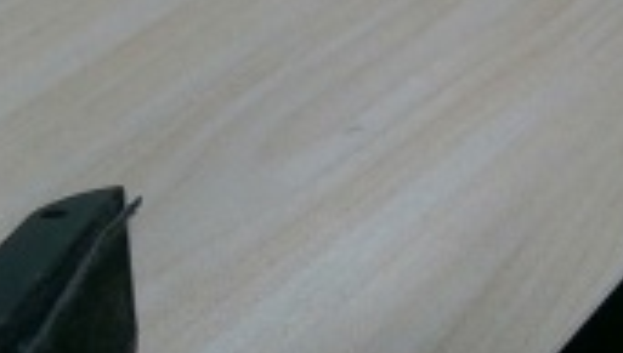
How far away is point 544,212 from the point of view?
156mm

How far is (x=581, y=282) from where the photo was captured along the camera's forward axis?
0.148 m

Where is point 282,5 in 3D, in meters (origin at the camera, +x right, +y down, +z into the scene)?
(-0.007, -0.040, 0.183)

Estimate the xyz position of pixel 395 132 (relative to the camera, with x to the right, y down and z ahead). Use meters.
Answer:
(0.018, -0.009, 0.165)

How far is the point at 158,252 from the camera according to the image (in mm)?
150

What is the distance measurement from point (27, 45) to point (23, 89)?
0.012m

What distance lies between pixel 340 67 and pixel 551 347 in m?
0.074

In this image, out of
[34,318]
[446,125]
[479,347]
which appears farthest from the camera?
[446,125]

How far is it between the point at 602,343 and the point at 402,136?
0.186ft

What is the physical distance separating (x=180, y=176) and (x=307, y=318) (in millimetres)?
39

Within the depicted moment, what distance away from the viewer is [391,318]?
144 mm

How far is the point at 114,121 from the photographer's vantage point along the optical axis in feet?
0.541

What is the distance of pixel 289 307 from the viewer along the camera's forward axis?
0.144 m

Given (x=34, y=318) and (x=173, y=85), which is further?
(x=173, y=85)

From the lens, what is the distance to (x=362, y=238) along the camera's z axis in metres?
0.152

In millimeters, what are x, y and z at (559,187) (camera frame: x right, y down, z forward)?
(50, 2, 159)

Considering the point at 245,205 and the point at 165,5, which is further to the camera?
the point at 165,5

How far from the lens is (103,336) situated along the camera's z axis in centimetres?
8.9

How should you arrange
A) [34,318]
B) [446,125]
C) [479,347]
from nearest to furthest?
1. [34,318]
2. [479,347]
3. [446,125]

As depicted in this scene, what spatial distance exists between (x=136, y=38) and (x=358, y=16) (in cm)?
5.0

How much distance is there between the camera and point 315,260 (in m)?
0.149

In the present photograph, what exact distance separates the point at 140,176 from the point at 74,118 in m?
0.020

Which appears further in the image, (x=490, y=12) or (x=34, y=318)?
(x=490, y=12)
